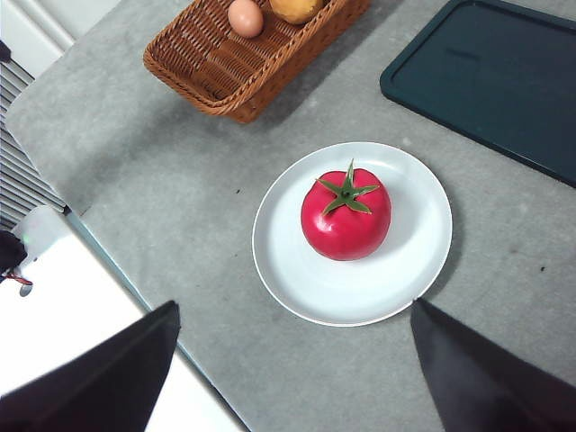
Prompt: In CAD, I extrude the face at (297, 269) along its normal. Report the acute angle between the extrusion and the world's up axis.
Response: 3°

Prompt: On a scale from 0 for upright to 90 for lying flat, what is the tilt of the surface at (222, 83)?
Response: 89°

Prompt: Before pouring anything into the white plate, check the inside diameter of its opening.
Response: 18 cm

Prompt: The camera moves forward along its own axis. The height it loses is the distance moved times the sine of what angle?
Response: 57°

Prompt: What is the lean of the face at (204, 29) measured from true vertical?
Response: 13°

